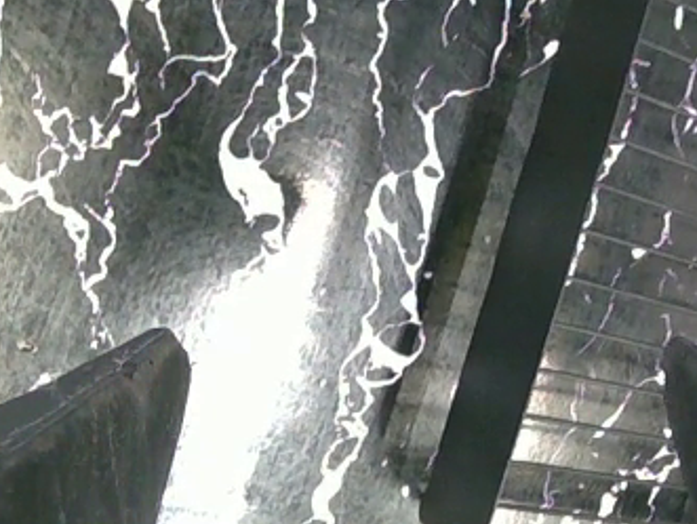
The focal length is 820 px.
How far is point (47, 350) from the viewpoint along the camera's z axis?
0.270 metres

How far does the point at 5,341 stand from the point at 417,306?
0.137 m

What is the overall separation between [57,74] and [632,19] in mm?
177

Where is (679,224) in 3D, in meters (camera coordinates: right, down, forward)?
(0.137, -0.016, 0.328)

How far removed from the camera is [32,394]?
113mm

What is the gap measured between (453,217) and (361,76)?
6.1 centimetres

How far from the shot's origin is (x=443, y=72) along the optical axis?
290 mm

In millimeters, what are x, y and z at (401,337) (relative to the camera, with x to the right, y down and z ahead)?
(20, 28, 303)

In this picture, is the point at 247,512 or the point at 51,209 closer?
the point at 51,209

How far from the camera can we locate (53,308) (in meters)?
0.269

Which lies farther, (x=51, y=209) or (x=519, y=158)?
(x=519, y=158)

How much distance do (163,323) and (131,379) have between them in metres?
0.157

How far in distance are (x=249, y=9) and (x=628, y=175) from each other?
0.159 meters

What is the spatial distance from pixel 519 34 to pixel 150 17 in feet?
0.421

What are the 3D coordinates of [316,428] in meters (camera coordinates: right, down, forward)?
(-0.011, 0.060, 0.300)

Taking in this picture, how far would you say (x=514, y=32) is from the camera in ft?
0.966

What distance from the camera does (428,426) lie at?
312 millimetres

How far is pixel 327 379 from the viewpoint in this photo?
0.298 m

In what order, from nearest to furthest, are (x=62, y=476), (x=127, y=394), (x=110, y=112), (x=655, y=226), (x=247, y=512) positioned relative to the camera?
1. (x=62, y=476)
2. (x=127, y=394)
3. (x=110, y=112)
4. (x=247, y=512)
5. (x=655, y=226)

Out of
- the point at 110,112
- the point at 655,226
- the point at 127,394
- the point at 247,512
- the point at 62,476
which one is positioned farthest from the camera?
the point at 655,226

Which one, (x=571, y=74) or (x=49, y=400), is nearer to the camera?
(x=49, y=400)

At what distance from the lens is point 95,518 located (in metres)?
0.113

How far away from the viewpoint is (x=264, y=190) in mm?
280
